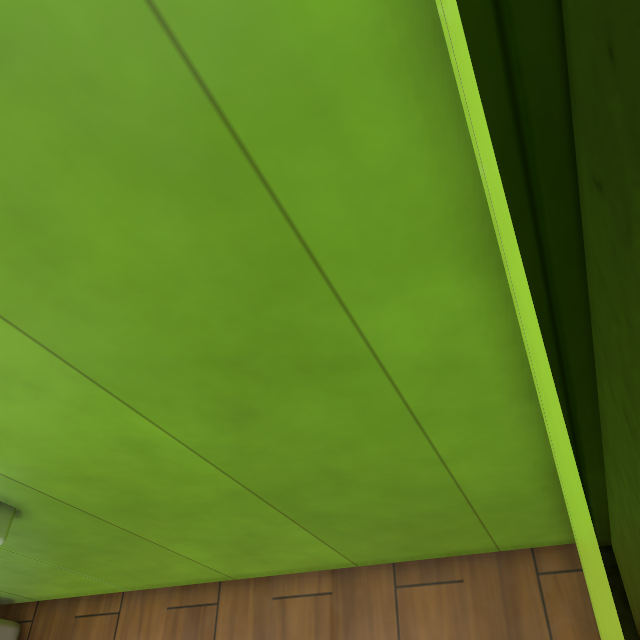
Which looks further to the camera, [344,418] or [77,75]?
[344,418]

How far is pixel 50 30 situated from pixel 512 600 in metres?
1.135

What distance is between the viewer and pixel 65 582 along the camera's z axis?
133.9cm

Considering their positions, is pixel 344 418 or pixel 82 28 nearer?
pixel 82 28

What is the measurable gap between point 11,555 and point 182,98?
115.4 centimetres

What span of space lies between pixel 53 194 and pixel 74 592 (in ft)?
4.398

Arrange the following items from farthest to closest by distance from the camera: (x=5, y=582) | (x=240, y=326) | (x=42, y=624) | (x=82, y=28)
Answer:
1. (x=42, y=624)
2. (x=5, y=582)
3. (x=240, y=326)
4. (x=82, y=28)

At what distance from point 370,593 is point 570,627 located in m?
0.379

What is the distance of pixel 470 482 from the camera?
0.839 m

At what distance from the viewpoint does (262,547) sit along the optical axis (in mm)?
1106

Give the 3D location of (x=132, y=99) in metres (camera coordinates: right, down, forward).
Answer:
(-0.116, -0.136, 0.351)

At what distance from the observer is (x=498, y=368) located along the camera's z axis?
0.592m

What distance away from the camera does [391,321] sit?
52.9 cm

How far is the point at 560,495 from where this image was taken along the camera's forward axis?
87.9 cm

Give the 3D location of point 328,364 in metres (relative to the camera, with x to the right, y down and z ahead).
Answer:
(0.009, 0.046, 0.587)

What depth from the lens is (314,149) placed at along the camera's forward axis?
0.379m

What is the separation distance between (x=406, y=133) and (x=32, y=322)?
15.16 inches

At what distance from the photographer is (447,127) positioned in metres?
0.365

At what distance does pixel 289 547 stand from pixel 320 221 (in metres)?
0.853

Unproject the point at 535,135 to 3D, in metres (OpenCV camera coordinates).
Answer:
(0.136, -0.116, 0.358)

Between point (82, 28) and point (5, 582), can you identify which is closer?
point (82, 28)

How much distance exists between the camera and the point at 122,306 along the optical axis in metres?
0.513

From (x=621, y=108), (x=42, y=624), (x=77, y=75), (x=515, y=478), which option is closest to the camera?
(x=621, y=108)
